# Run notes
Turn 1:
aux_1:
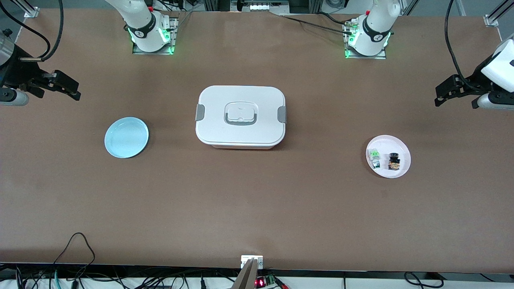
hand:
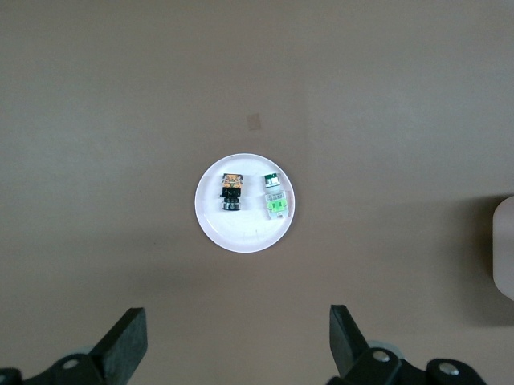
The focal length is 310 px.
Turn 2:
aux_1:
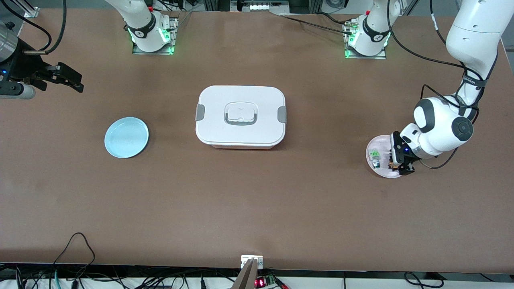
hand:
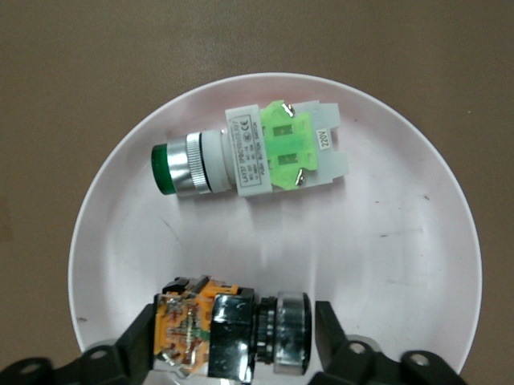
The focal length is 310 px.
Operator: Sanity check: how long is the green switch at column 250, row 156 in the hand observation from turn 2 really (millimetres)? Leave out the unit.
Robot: 77
